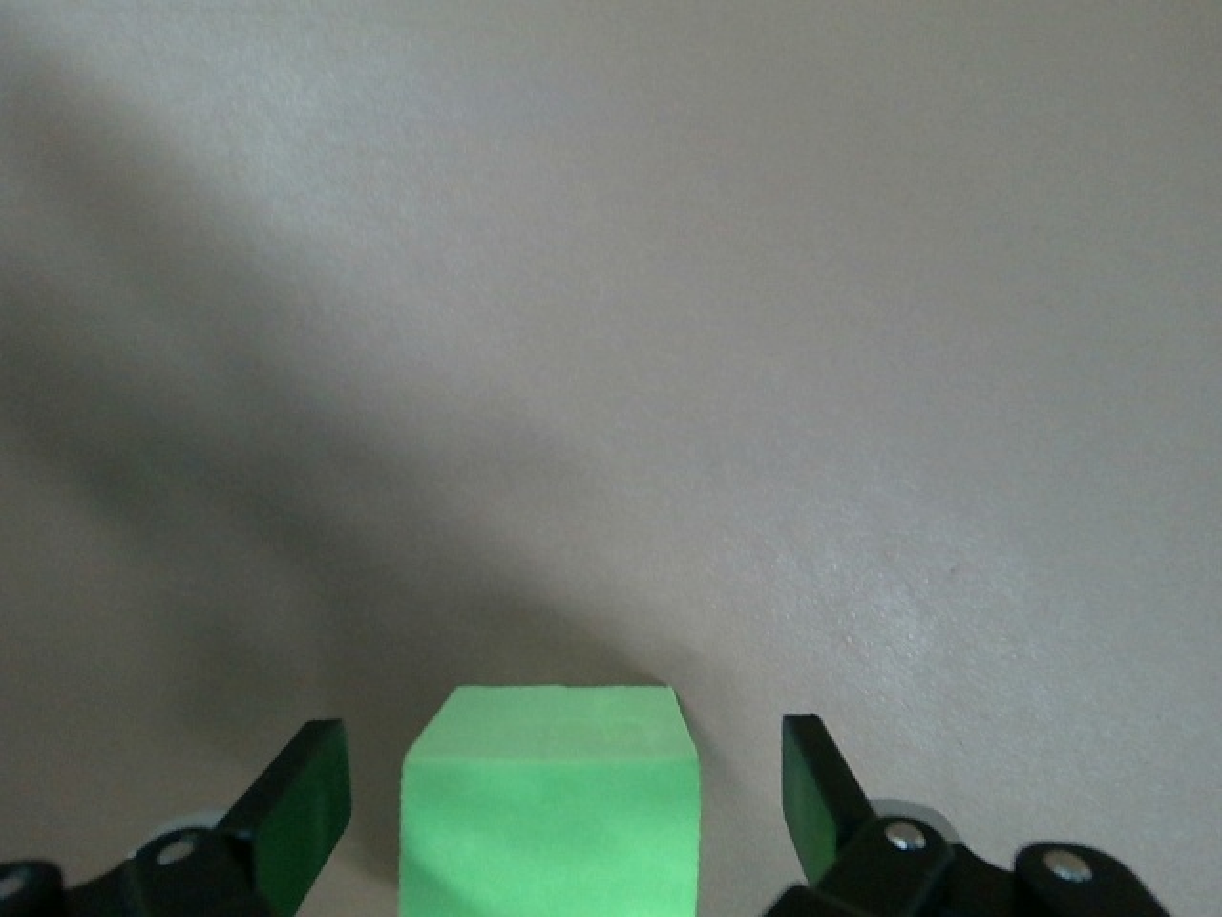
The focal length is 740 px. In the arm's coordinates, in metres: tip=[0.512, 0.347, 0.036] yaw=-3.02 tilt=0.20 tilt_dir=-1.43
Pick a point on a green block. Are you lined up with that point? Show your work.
Green block: at (552, 805)
Spot straight below the gripper: (567, 730)
Error right in the image ≈ -0.001 m
Error up in the image ≈ -0.010 m
Image right, in the arm's axes = (cos(yaw), sin(yaw)) = (cos(-3.02), sin(-3.02)) = (-0.993, -0.121)
Image up, in the arm's axes = (-sin(yaw), cos(yaw)) = (0.121, -0.993)
Move = error right × image right + error up × image up = -0.001 × (-0.993, -0.121) + (-0.010) × (0.121, -0.993) = (0.000, 0.010) m
Goal = tip + move = (0.512, 0.347) + (0.000, 0.010) = (0.512, 0.357) m
Length of the move = √(0.000² + 0.010²) = 0.010 m
Lined up (within 0.02 m)? 0.010 < 0.02, so yes
